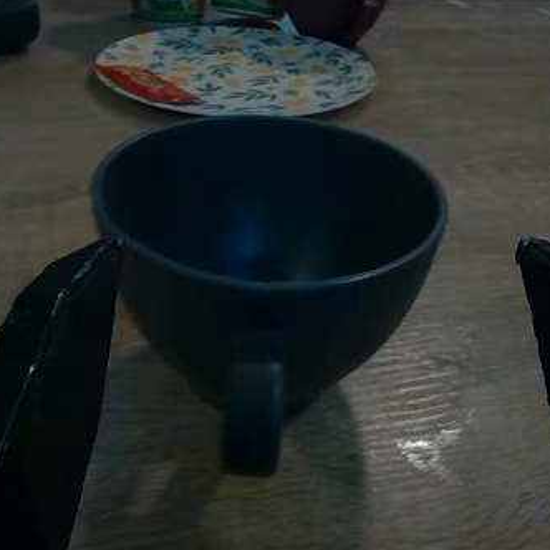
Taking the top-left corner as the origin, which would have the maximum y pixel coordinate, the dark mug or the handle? the handle
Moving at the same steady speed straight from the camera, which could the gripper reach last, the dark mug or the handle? the dark mug
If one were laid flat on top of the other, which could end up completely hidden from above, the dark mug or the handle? the handle
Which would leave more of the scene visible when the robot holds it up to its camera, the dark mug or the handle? the handle
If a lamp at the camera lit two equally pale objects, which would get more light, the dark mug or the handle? the handle
